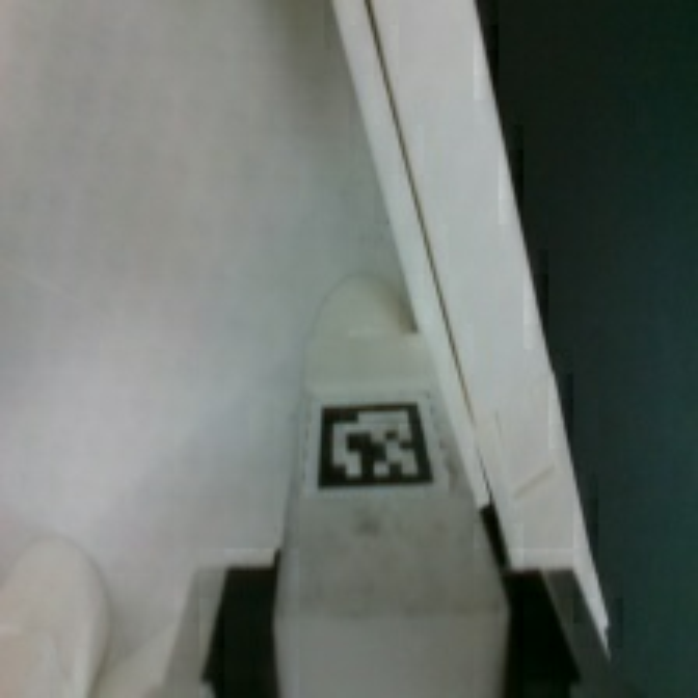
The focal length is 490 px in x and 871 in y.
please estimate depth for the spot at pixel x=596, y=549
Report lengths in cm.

16.8 cm

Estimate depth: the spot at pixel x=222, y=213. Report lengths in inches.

5.6 in

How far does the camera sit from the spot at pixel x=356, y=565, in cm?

6.7 cm

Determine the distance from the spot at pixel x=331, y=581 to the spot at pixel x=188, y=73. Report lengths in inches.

4.0 in

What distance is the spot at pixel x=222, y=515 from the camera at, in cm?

16.4 cm

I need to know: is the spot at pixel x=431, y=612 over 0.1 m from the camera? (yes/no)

no

